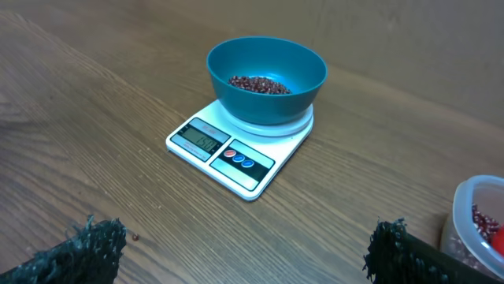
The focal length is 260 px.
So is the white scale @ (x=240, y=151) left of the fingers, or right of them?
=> Left.
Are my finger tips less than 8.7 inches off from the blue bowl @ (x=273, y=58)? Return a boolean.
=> False
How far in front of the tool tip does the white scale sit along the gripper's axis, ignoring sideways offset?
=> Approx. 9.2 inches.
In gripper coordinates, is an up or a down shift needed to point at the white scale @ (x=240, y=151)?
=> Down.
